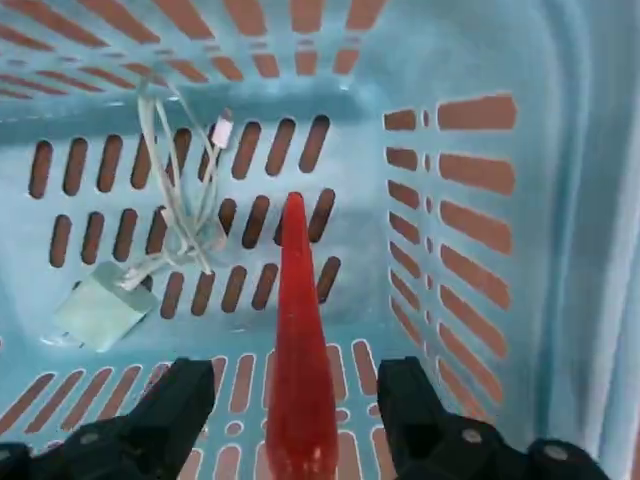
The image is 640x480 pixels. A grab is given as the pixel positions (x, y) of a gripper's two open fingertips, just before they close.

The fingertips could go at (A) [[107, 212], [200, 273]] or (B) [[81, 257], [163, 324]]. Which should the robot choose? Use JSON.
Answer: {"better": "B", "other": "slips"}

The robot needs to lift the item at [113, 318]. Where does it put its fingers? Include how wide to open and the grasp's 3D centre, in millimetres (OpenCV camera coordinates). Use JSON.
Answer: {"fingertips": [[72, 265], [165, 321]], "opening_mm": 71, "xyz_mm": [-138, 34, 262]}

